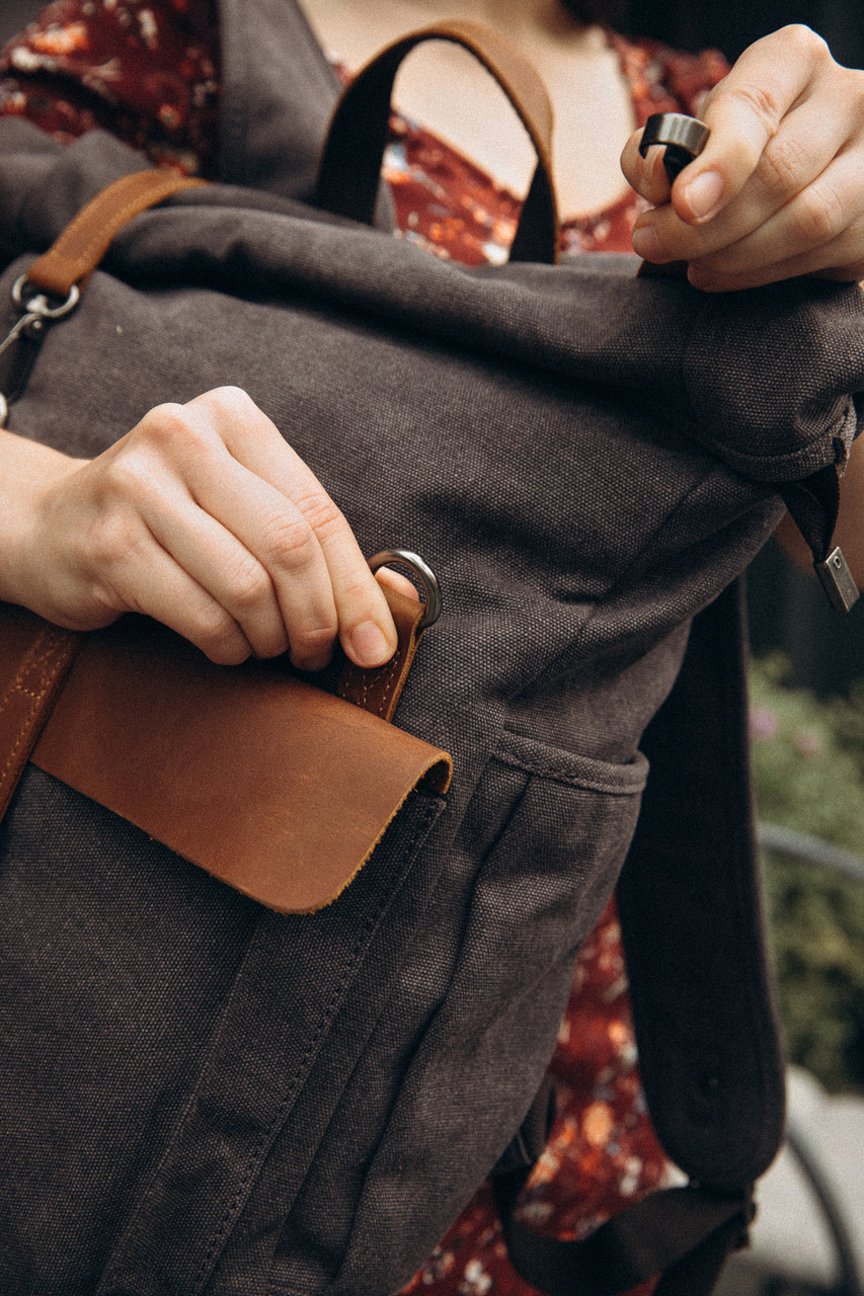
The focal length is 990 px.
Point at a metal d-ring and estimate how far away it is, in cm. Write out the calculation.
Location: (419, 574)
Endpoints: (391, 550), (440, 615)
Size in the image = √((440 - 391)² + (615 - 550)²) = 81 px
Real size ≈ 2.5 cm
Depth = focal length × real size / size in the image = 990 × 2.5 / 81 = 30.6 cm
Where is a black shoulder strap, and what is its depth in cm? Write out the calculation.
Location: (706, 924)
Endpoints: (696, 619), (711, 1184)
Size in the image = √((711 - 696)² + (1184 - 619)²) = 565 px
Real size ≈ 24.9 cm
Depth = focal length × real size / size in the image = 990 × 24.9 / 565 = 43.6 cm
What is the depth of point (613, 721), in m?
0.340
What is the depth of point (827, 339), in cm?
28.6
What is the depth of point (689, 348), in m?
0.296
